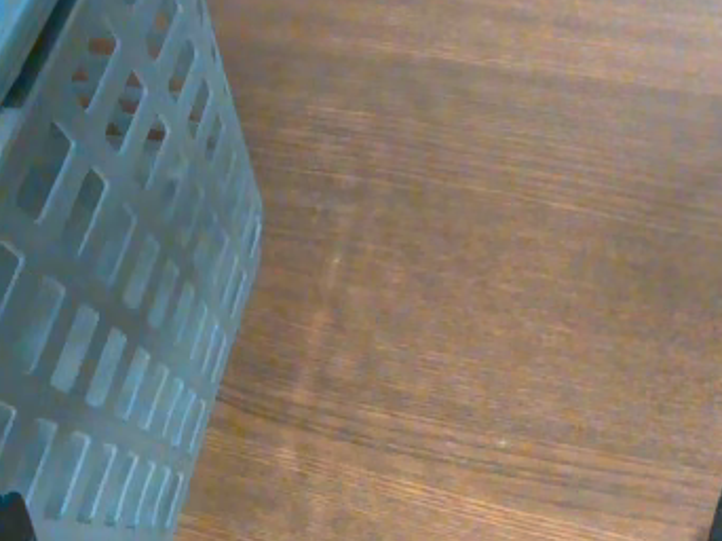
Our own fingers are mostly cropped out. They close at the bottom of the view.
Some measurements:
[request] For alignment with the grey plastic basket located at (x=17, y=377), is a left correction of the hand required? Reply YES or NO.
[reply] YES.
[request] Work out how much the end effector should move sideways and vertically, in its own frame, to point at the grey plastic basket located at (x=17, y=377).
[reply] Left: 0.099 m and down: 0.033 m.
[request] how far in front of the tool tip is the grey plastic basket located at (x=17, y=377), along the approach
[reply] 0.087 m.
